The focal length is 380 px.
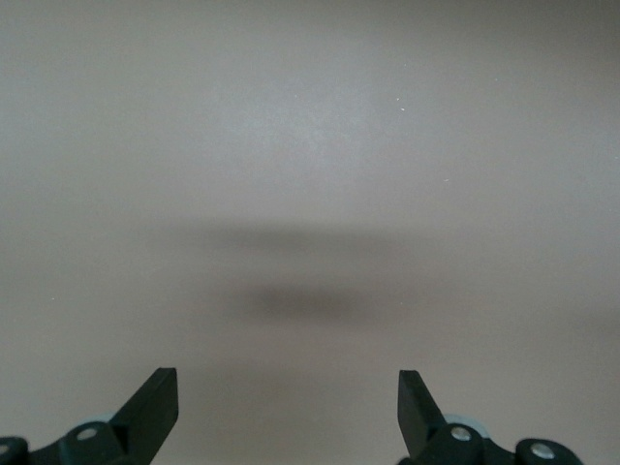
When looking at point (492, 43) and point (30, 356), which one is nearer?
point (492, 43)

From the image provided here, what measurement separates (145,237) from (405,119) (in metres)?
0.339

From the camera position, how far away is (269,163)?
442 mm

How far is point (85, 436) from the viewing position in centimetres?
9.2

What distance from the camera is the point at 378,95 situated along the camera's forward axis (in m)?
0.432

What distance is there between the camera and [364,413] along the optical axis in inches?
19.45

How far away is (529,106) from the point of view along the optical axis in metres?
0.436

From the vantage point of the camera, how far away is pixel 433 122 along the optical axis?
43.7 centimetres

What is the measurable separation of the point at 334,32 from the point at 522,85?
0.226 metres

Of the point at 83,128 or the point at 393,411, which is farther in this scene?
the point at 393,411

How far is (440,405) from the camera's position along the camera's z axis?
53.2 cm

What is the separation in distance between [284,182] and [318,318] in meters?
0.173

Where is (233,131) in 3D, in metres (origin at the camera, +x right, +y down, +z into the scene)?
(-0.091, -0.123, 0.435)

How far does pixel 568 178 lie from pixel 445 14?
24.2cm

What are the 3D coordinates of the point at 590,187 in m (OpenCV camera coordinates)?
(0.335, -0.061, 0.451)

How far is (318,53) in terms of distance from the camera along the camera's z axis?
1.395ft

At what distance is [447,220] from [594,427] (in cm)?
35.0

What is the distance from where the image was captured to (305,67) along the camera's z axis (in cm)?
42.7

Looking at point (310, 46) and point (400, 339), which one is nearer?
point (310, 46)

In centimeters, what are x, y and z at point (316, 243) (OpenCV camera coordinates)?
(0.4, 0.7, 45.9)

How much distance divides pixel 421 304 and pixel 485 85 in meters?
0.270
